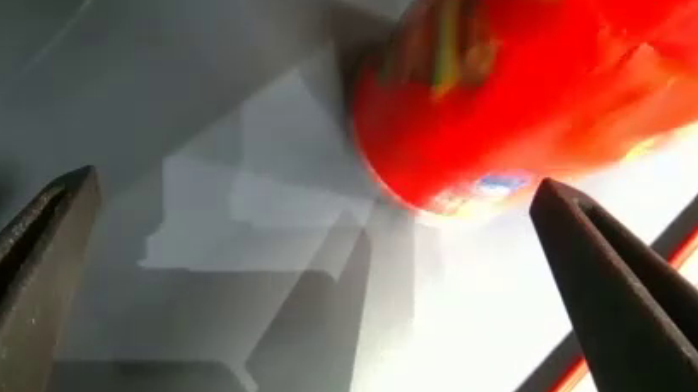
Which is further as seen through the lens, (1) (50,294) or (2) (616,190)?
(2) (616,190)

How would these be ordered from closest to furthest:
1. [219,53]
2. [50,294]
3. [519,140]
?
[50,294] < [519,140] < [219,53]

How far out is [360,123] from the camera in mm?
184

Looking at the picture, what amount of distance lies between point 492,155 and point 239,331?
86 millimetres

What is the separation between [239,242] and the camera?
0.170 m

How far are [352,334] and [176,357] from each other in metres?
0.054

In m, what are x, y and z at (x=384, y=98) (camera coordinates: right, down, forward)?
(0.010, -0.028, 0.167)

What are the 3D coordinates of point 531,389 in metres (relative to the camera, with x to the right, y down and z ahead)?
(0.059, 0.064, 0.190)

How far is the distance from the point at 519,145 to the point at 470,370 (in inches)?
3.28

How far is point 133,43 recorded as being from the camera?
174 mm

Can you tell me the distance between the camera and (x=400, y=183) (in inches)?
7.03

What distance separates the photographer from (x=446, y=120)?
0.144m

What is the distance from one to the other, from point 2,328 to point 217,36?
5.18 inches

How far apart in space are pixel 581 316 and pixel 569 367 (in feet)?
0.316

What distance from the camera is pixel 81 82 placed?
16.5cm

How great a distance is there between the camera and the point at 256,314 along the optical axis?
6.53 inches

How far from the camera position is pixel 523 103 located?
12.4 centimetres

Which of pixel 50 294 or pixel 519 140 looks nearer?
pixel 50 294

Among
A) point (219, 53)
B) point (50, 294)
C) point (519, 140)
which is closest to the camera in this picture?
point (50, 294)

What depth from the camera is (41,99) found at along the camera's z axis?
0.525 feet

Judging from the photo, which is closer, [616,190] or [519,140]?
[519,140]

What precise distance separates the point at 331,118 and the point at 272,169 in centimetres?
2.8

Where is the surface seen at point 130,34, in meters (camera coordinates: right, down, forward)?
(-0.070, -0.052, 0.174)
